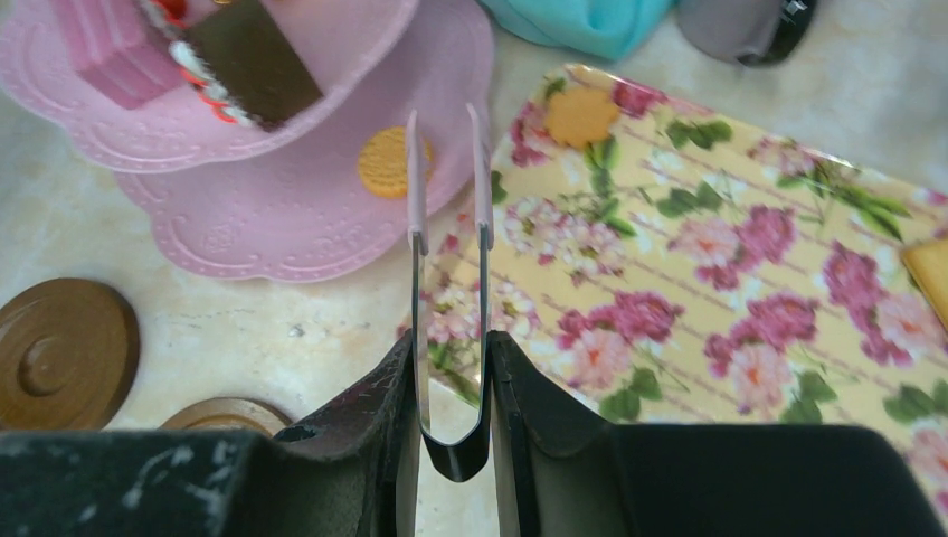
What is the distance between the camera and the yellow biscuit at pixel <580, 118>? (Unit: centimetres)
Around 29.0 cm
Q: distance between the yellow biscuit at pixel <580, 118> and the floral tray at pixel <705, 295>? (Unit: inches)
Around 4.9 in
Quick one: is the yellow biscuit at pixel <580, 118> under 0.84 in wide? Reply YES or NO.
NO
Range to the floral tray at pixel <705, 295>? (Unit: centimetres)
Around 26.3 cm
